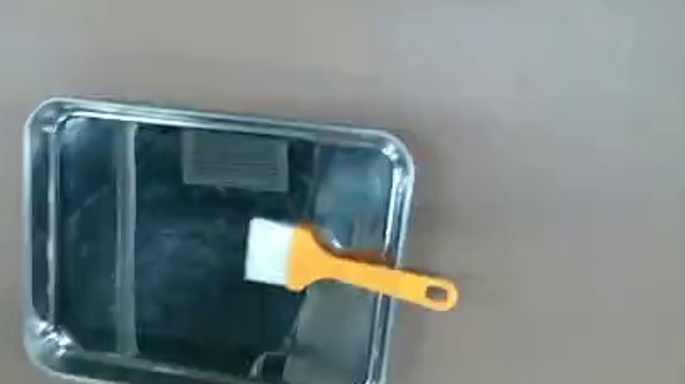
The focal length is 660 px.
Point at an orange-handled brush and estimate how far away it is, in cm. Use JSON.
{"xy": [284, 255], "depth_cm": 45.9}
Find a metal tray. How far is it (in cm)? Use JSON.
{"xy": [145, 196], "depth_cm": 46.6}
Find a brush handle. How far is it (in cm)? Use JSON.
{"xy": [435, 293], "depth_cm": 44.4}
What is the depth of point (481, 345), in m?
0.452
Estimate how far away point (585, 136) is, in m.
0.412
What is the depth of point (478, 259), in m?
0.440
